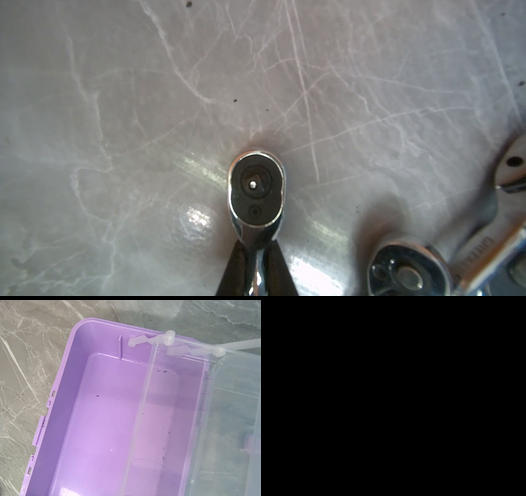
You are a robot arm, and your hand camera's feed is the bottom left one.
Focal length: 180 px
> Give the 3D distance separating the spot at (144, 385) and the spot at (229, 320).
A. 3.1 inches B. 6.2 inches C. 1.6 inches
B
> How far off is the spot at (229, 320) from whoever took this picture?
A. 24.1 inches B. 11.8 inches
B
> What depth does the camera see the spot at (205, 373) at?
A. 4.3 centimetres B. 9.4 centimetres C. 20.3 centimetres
C
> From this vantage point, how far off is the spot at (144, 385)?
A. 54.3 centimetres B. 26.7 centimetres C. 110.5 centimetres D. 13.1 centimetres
B
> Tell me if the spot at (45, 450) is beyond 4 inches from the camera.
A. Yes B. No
A
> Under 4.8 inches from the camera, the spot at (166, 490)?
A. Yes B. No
B
